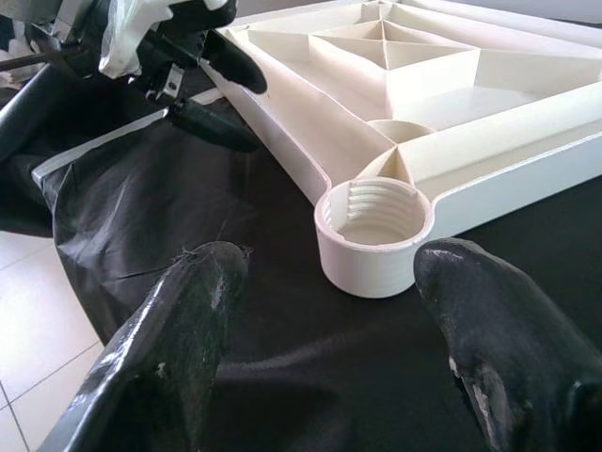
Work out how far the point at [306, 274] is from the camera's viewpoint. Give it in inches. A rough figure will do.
roughly 9 inches

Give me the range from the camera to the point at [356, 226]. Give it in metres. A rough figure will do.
roughly 0.21 metres

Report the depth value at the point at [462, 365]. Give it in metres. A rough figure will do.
roughly 0.08 metres

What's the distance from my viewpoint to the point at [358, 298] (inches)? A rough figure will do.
roughly 8 inches

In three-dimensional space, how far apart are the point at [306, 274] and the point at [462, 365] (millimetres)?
roughly 143 millimetres

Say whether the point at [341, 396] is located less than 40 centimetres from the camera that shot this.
yes

